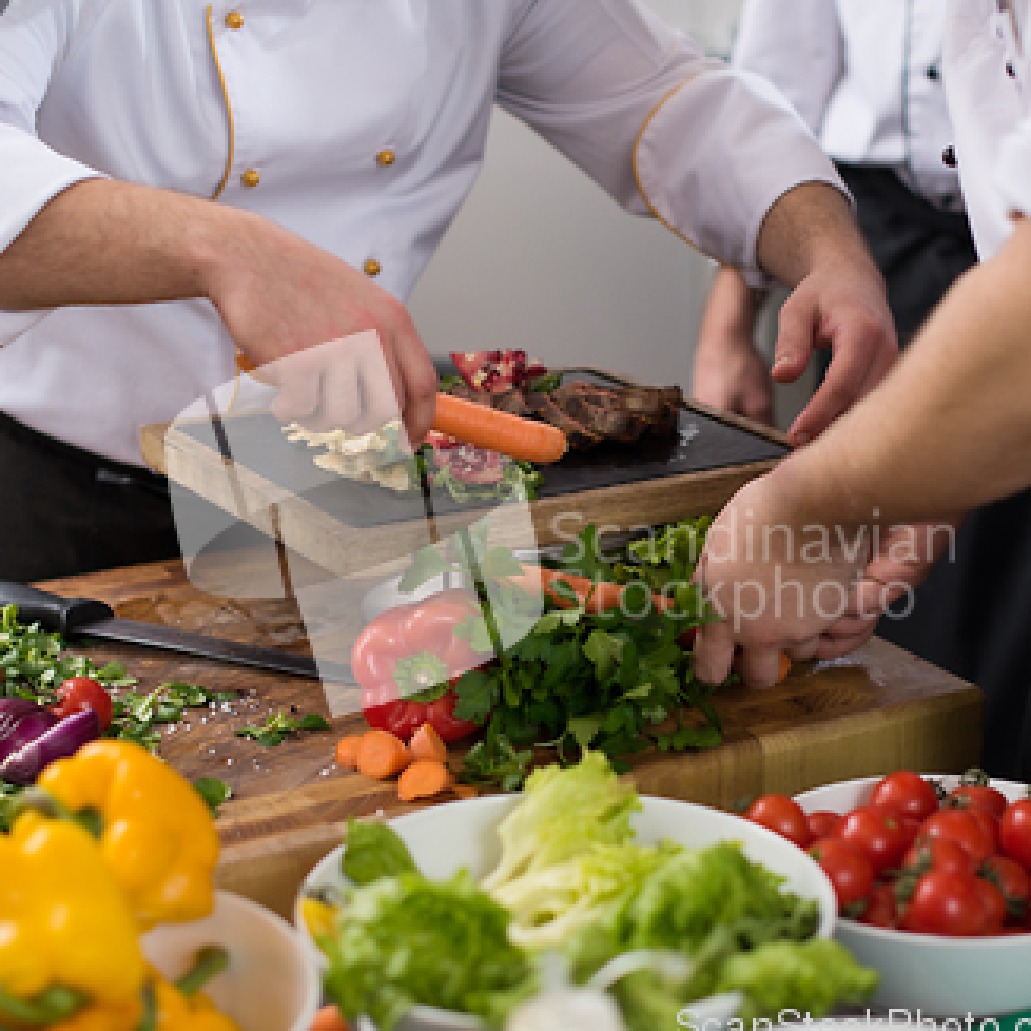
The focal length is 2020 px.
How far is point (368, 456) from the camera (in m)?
1.345
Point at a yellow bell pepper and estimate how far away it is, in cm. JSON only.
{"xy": [39, 921], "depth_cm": 71.7}
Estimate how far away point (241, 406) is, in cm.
146.7
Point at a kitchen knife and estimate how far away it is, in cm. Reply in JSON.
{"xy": [124, 627], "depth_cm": 122.5}
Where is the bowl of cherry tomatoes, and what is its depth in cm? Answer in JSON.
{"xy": [969, 887], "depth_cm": 86.8}
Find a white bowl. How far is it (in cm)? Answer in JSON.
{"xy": [479, 858], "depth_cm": 90.8}
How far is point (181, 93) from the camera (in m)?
1.320
